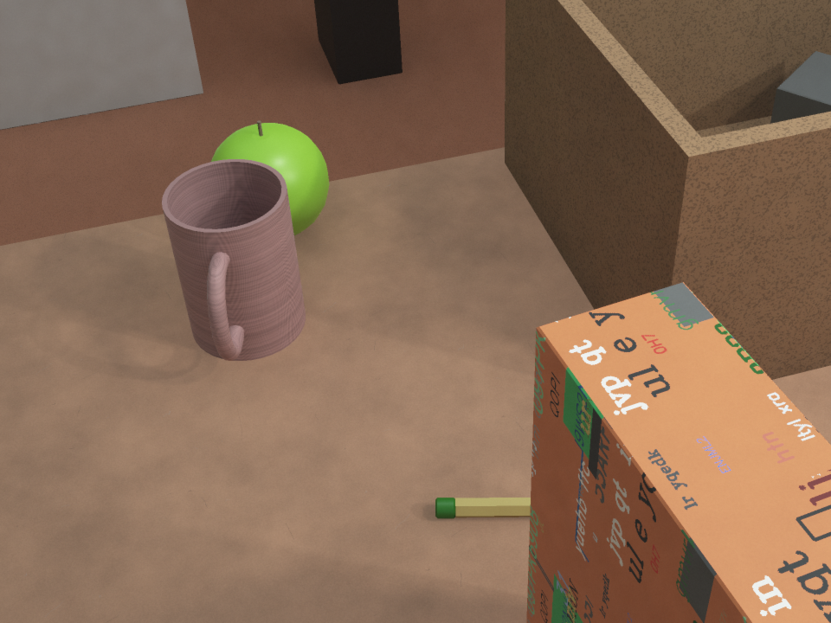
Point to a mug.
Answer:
[236, 258]

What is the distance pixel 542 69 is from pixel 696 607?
1.460 feet

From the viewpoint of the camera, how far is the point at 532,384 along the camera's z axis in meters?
0.66

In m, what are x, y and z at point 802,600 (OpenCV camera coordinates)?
(0.103, 0.077, 0.304)

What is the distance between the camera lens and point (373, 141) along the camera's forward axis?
2.46 m

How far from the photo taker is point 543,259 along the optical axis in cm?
74.8

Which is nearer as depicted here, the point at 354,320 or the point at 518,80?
the point at 354,320

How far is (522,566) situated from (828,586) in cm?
27.3

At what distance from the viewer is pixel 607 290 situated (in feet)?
2.23

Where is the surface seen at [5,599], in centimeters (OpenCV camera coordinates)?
(-20.4, 14.3, 56.8)

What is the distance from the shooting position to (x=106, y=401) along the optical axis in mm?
668

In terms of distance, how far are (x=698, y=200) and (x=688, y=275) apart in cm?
4.8

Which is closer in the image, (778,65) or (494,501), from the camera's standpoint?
(494,501)

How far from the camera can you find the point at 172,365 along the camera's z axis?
2.259 feet

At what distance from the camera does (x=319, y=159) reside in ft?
2.46

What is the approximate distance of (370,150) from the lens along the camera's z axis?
2432 millimetres

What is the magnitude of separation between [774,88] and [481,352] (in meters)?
0.33

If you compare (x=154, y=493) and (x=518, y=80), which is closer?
(x=154, y=493)
